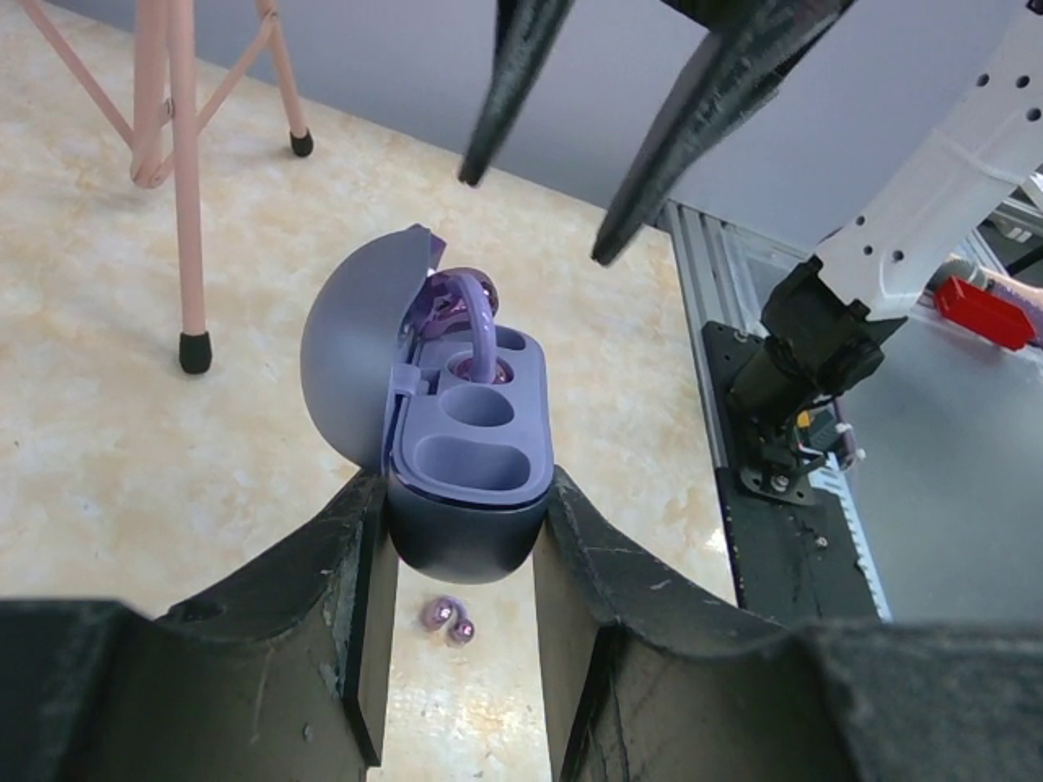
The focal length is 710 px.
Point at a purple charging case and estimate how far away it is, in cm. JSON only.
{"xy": [448, 432], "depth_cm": 11.6}
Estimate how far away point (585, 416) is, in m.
0.550
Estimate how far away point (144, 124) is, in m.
0.481
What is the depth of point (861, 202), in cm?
81.2
